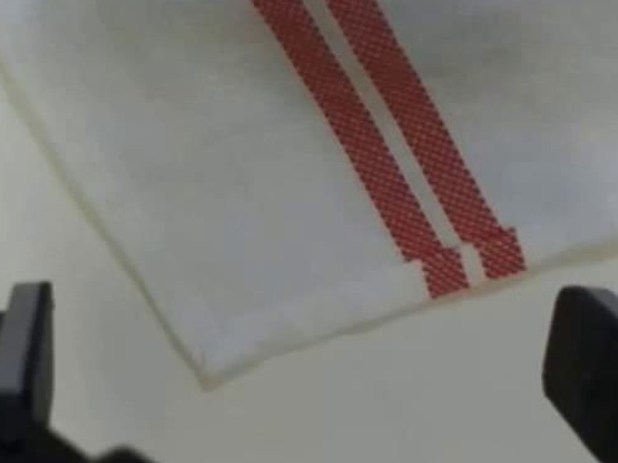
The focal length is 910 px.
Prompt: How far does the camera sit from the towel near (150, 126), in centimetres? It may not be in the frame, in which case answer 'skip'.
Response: 23.8 cm

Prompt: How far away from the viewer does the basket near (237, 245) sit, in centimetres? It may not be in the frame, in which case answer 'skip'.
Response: skip

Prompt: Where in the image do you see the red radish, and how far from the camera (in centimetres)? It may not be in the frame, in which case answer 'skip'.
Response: skip

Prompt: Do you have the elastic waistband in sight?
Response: no

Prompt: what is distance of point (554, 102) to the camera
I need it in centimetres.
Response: 24.0 cm

